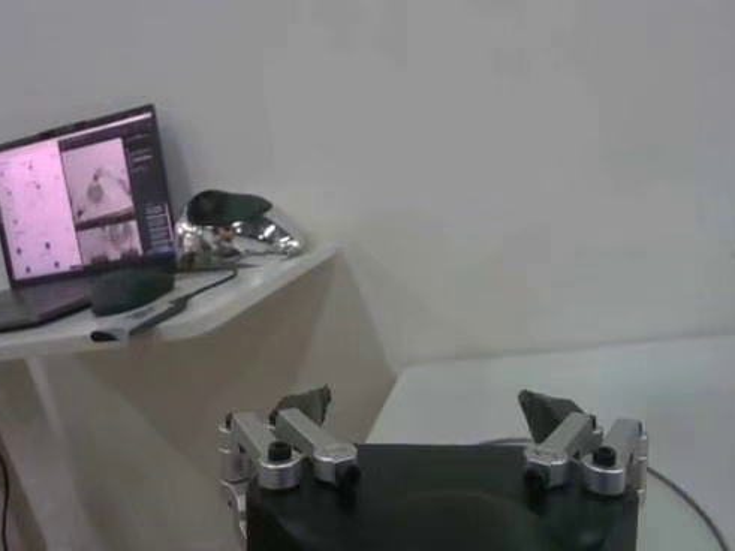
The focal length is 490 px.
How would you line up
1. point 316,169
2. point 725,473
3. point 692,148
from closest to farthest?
point 725,473 < point 692,148 < point 316,169

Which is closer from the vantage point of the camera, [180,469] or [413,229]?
[413,229]

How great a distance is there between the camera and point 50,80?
824mm

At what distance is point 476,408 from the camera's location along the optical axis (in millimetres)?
588

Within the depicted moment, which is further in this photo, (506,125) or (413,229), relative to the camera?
(413,229)

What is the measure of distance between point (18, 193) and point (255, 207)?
447 mm

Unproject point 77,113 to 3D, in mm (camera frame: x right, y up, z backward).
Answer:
(-463, 260, -827)

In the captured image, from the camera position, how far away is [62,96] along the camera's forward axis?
2.707 feet

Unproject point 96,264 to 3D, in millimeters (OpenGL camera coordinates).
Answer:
(-426, 18, -815)

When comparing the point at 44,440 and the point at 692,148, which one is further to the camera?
the point at 44,440

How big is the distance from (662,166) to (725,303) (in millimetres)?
205

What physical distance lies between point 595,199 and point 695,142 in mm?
138

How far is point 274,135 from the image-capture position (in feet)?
2.428

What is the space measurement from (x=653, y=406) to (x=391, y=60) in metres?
0.541

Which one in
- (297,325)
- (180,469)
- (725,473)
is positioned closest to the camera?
(725,473)

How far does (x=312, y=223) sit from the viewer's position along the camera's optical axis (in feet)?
2.478

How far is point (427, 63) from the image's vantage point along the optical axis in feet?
2.155

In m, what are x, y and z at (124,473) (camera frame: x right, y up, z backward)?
(-0.463, -0.381, -0.981)

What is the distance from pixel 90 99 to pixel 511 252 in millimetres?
697

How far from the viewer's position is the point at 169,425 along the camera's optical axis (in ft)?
3.024

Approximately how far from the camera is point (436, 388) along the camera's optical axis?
2.168ft

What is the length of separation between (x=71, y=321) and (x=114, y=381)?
42.4 centimetres

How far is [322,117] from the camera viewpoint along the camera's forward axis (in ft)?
2.342
